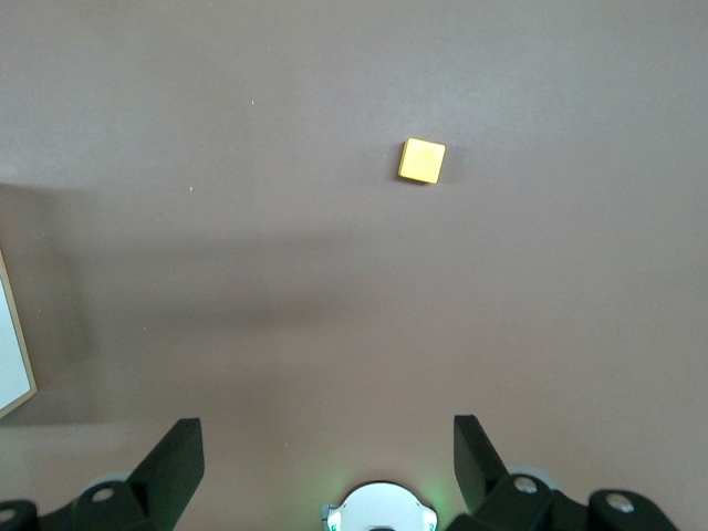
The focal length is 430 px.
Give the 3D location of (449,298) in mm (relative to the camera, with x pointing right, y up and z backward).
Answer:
(142, -47, -656)

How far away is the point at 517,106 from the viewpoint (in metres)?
0.588

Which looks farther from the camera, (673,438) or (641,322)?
(673,438)

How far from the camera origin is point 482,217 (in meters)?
0.625

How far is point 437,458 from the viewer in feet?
2.369

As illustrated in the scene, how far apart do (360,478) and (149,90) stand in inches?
27.45

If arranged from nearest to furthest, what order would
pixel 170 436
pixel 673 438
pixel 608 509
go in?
pixel 608 509 < pixel 170 436 < pixel 673 438

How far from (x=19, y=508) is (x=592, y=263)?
690 millimetres

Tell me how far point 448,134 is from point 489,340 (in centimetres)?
31.8

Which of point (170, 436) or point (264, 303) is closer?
point (170, 436)

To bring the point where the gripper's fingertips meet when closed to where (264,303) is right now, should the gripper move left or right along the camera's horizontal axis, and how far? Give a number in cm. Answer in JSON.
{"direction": "left", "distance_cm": 13.2}

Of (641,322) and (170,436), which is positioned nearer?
(170,436)

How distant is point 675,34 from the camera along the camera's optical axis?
0.558 meters

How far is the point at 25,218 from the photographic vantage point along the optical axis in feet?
2.122

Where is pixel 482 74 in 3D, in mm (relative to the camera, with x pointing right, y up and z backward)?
(172, 263, -580)

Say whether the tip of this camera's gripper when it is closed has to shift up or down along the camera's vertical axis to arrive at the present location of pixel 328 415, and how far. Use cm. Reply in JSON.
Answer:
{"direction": "down", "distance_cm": 18.6}

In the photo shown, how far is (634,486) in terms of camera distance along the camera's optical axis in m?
0.722

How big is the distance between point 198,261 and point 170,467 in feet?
1.863

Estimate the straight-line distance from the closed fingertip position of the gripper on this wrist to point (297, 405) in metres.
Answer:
0.576

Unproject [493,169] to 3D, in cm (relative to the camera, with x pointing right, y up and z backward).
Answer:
(19.6, 13.9, -60.9)

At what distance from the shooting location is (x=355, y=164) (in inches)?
24.18

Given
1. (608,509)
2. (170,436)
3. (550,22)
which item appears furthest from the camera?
(550,22)

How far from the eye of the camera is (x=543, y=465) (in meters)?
0.718

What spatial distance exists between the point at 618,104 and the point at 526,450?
1.812 feet

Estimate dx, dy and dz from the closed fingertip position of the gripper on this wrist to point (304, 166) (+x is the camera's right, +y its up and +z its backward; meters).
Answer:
(-0.064, 0.205, -0.453)

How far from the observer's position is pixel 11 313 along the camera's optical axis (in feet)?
2.192

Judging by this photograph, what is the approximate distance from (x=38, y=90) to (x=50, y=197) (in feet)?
0.496
